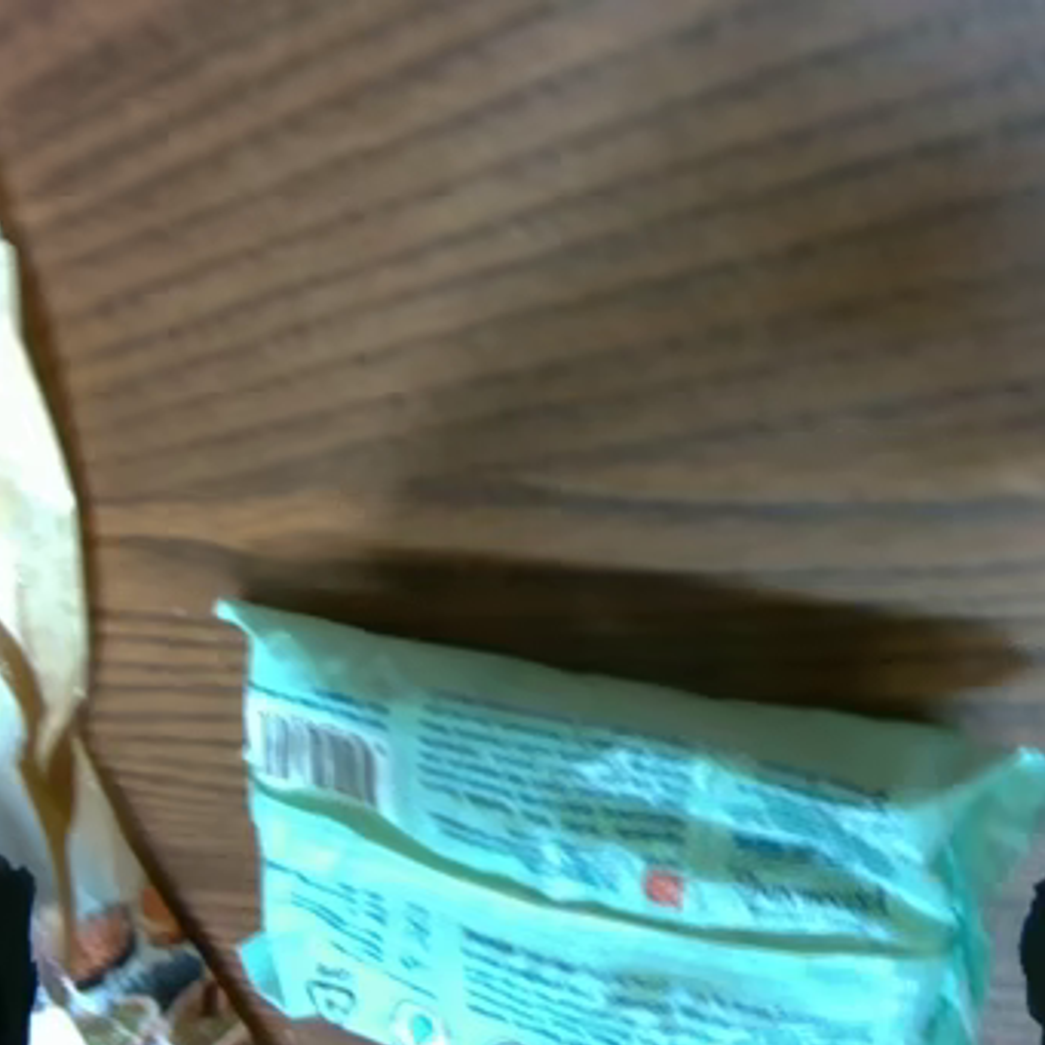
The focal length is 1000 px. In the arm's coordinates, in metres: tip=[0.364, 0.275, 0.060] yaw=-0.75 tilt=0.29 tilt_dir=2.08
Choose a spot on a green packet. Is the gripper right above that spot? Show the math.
Green packet: at (626, 887)
Spot straight below the gripper: (655, 671)
Error right in the image: about -0.002 m
Error up in the image: about -0.029 m
Image right, in the arm's axes = (cos(yaw), sin(yaw)) = (cos(-0.75), sin(-0.75)) = (0.732, -0.682)
Image up, in the arm's axes = (-sin(yaw), cos(yaw)) = (0.682, 0.732)
Move = error right * image right + error up * image up = -0.002 * (0.732, -0.682) + (-0.029) * (0.682, 0.732) = (-0.021, -0.020) m
Target = tip + move = (0.364, 0.275) + (-0.021, -0.020) = (0.343, 0.255) m
Length of the move = sqrt((-0.021)^2 + (-0.020)^2) = 0.029 m
Lined up (within 0.02 m)? 0.029 >= 0.02, so no
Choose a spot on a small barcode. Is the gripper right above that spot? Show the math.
Small barcode: at (320, 755)
Spot straight below the gripper: (655, 671)
Error right in the image: about -0.054 m
Error up in the image: about -0.021 m
Image right, in the arm's axes = (cos(yaw), sin(yaw)) = (cos(-0.75), sin(-0.75)) = (0.732, -0.682)
Image up, in the arm's axes = (-sin(yaw), cos(yaw)) = (0.682, 0.732)
Move = error right * image right + error up * image up = -0.054 * (0.732, -0.682) + (-0.021) * (0.682, 0.732) = (-0.054, 0.021) m
Target = tip + move = (0.364, 0.275) + (-0.054, 0.021) = (0.310, 0.296) m
Length of the move = sqrt((-0.054)^2 + 0.021^2) = 0.058 m
Lined up (within 0.02 m)? 0.058 >= 0.02, so no
